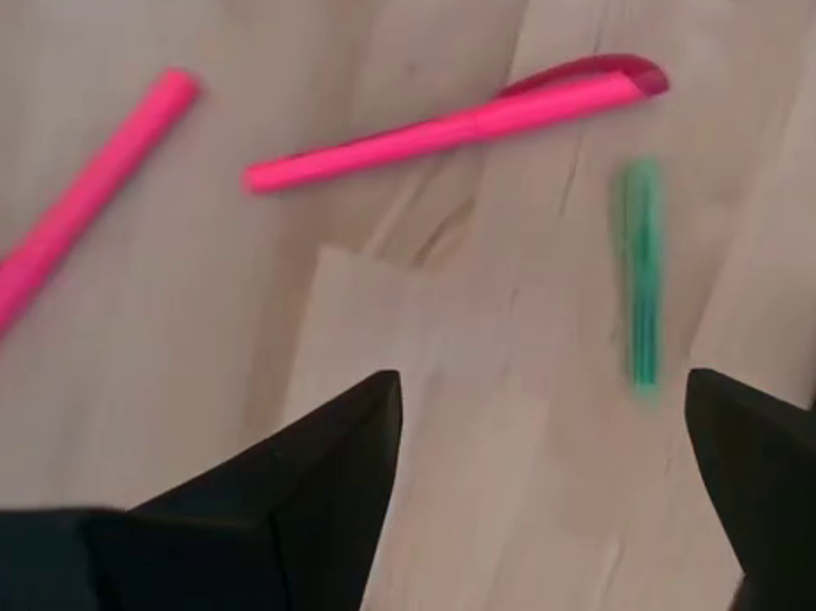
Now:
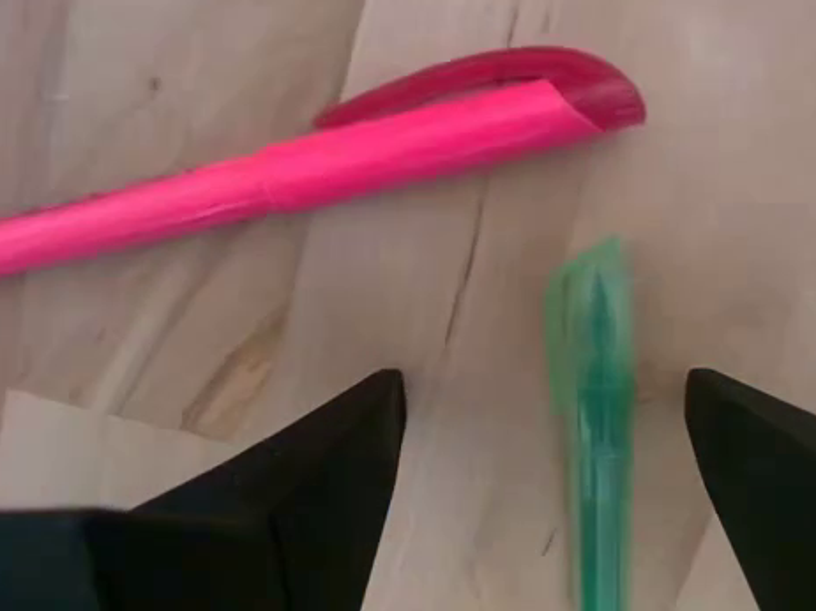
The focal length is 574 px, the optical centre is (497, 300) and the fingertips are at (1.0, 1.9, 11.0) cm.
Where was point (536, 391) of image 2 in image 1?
[606, 239]
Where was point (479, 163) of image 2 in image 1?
[585, 113]
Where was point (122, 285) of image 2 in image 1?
[387, 183]
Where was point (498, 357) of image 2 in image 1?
[587, 221]
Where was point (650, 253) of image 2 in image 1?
[670, 161]
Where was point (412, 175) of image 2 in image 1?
[551, 120]
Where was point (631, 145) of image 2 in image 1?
[661, 103]
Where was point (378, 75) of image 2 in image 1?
[531, 66]
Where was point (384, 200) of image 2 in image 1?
[529, 134]
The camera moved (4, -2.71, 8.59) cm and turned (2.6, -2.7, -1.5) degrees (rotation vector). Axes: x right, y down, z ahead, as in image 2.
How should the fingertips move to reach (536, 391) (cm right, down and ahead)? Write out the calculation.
Same point in image 1: (606, 239)
Lens distortion: small
Without the rotation = (606, 239) rotated by (-2.6, 2.7, 1.5) degrees = (635, 268)
Disparity in y = 268 − 391 = -123 px
Pixels from centre = 268 − 300 = -32 px
Depth = (focal length × move down − pixels from centre × move ahead) ÷ disparity = (574 × (-2.71) − (-32) × 8.59) ÷ (-123) = (-1555.54 − (-274.88)) ÷ (-123) = -1280.66 ÷ (-123) = 10.4 cm
Right of the camera = (x − centre x) × depth ÷ focal length = (536 − 497) × 10.4 ÷ 574 = 0.7 cm
Down from the camera = (y − centre y) × depth ÷ focal length = (391 − 300) × 10.4 ÷ 574 = 1.6 cm
Offset = (right, down, depth) − fingertips = (0.7, 1.6, 10.4) − (1.0, 1.9, 11.0) = (-0.3, -0.3, -0.6) cm
If I closed now, would that point be between the fingertips? yes
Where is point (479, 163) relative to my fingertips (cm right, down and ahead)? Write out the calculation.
Same point in image 1: (585, 113)
Lens distortion: small
Without the rotation = (585, 113) rotated by (-2.6, 2.7, 1.5) degrees = (616, 143)
Disparity in x = 616 − 479 = 137 px
Pixels from centre = 616 − 497 = 119 px
Depth = (focal length × move right − pixels from centre × move ahead) ÷ disparity = (574 × 4 − 119 × 8.59) ÷ 137 = (2296 − 1022.21) ÷ 137 = 1273.79 ÷ 137 = 9.3 cm
Right of the camera = (x − centre x) × depth ÷ focal length = (479 − 497) × 9.3 ÷ 574 = -0.3 cm
Down from the camera = (y − centre y) × depth ÷ focal length = (163 − 300) × 9.3 ÷ 574 = -2.2 cm
Offset = (right, down, depth) − fingertips = (-0.3, -2.2, 9.3) − (1.0, 1.9, 11.0) = (-1.3, -4.1, -1.7) cm
If I closed now, would that point be between the fingertips? no
